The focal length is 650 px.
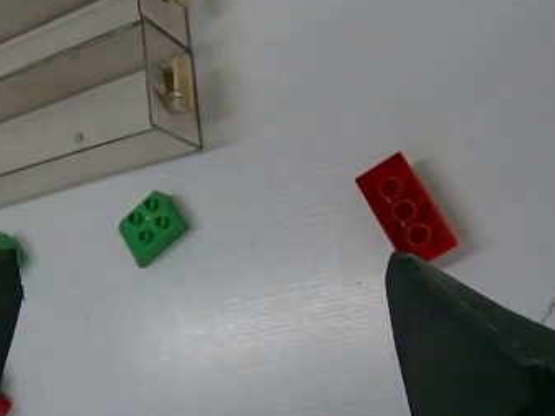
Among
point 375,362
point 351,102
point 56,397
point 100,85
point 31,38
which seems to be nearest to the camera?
point 375,362

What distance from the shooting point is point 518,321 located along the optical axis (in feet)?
0.343

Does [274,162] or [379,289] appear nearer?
[379,289]

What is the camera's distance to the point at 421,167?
39.5 centimetres

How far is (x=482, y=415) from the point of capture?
9.8cm

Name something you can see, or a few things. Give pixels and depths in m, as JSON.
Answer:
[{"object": "red brick", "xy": [406, 205], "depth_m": 0.376}]

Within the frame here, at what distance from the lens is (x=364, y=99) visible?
41.7 cm

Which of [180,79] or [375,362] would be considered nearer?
[375,362]

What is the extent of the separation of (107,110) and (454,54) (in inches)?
10.36

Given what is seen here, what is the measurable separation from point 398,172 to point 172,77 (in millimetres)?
162

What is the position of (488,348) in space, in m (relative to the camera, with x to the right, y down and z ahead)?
(0.030, 0.020, 0.094)

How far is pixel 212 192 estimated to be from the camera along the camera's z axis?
0.450 meters

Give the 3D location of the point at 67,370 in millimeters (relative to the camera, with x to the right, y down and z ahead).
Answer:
(-157, 122, 473)

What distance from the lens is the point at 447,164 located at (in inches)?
15.32

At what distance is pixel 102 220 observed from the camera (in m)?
0.484

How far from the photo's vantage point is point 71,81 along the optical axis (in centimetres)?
49.1

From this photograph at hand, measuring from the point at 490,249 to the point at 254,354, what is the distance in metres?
0.158

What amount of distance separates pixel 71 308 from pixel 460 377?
42.1 cm
